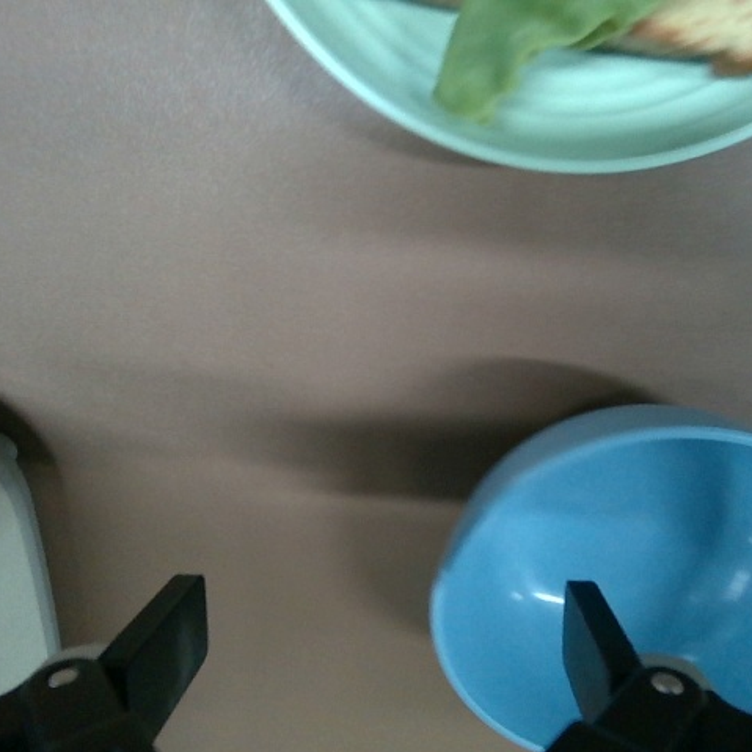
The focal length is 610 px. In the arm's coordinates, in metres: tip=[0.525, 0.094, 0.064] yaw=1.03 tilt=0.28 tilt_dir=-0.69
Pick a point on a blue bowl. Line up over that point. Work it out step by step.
Blue bowl: pixel (738, 558)
Where the gripper would land: (404, 478)
Offset right in the image ≈ 0.123 m
Offset up in the image ≈ -0.025 m
Image right, in the arm's axes = (cos(yaw), sin(yaw)) = (cos(1.03), sin(1.03)) = (0.515, 0.857)
Image up, in the arm's axes = (-sin(yaw), cos(yaw)) = (-0.857, 0.515)
Move = offset right × image right + offset up × image up = 0.123 × (0.515, 0.857) + (-0.025) × (-0.857, 0.515) = (0.085, 0.093) m
Target = tip + move = (0.525, 0.094) + (0.085, 0.093) = (0.610, 0.187) m
Distance to move = √(0.085² + 0.093²) = 0.126 m
Lined up before moving (within 0.02 m)? 0.126 ≥ 0.02, so no
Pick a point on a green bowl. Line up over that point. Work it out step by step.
Green bowl: pixel (587, 110)
Where the gripper would land: (404, 478)
Offset right in the image ≈ 0.056 m
Offset up in the image ≈ 0.127 m
Image right, in the arm's axes = (cos(yaw), sin(yaw)) = (cos(1.03), sin(1.03)) = (0.515, 0.857)
Image up, in the arm's axes = (-sin(yaw), cos(yaw)) = (-0.857, 0.515)
Move = offset right × image right + offset up × image up = 0.056 × (0.515, 0.857) + 0.127 × (-0.857, 0.515) = (-0.080, 0.113) m
Target = tip + move = (0.525, 0.094) + (-0.080, 0.113) = (0.445, 0.207) m
Distance to move = √((-0.080)² + 0.113²) = 0.138 m
Lined up before moving (within 0.02 m)? 0.138 ≥ 0.02, so no
